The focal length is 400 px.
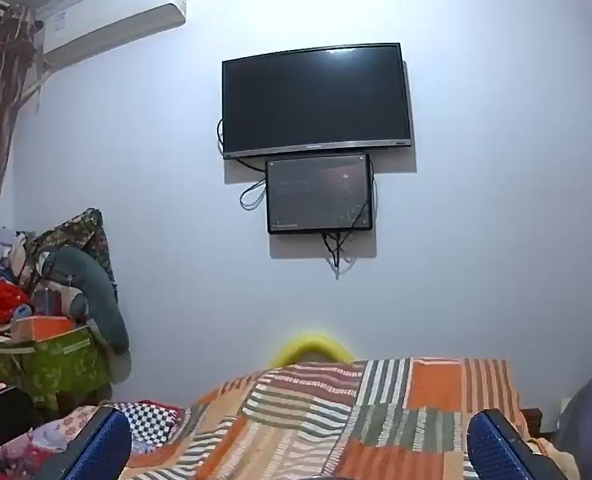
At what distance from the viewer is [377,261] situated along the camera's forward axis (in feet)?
5.002

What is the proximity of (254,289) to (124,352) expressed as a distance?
0.685 meters

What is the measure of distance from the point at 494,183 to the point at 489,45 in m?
0.621

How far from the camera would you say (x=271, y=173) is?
1.526 metres

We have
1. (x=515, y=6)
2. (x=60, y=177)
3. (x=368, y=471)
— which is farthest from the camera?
(x=60, y=177)

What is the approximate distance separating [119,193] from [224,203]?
542mm

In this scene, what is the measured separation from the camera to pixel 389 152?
1.516m

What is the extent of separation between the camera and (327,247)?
1562mm

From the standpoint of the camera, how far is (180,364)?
168.6 centimetres

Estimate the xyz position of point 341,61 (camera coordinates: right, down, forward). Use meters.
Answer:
(0.177, -0.719, 1.484)

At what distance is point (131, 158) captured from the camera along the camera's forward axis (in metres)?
1.736

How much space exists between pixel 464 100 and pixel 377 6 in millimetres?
561

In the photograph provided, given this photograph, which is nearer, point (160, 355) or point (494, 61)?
point (494, 61)

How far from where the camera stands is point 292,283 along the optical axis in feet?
5.218

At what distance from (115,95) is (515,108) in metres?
1.811

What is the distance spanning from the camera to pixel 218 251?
5.416ft

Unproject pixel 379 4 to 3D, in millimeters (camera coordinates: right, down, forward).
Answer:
(357, -1052, 1519)

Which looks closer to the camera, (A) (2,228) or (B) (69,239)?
(B) (69,239)

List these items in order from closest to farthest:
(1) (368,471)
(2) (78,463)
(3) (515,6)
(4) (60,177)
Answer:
1. (2) (78,463)
2. (1) (368,471)
3. (3) (515,6)
4. (4) (60,177)

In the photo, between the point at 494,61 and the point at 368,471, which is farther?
the point at 494,61

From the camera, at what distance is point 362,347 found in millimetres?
1532

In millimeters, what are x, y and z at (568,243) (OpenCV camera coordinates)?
(1103, -28, 1365)

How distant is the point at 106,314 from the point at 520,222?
5.858 ft
